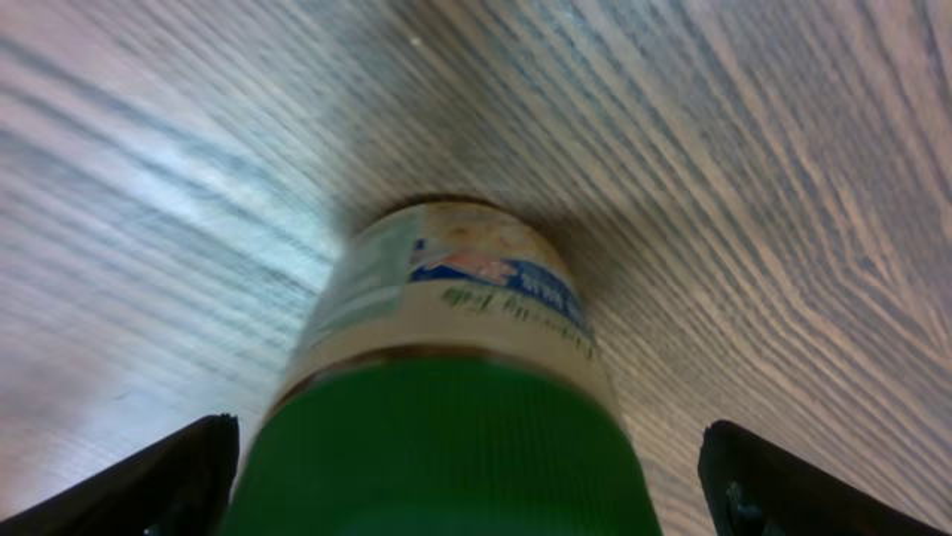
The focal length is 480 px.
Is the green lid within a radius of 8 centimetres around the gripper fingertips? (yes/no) Yes.
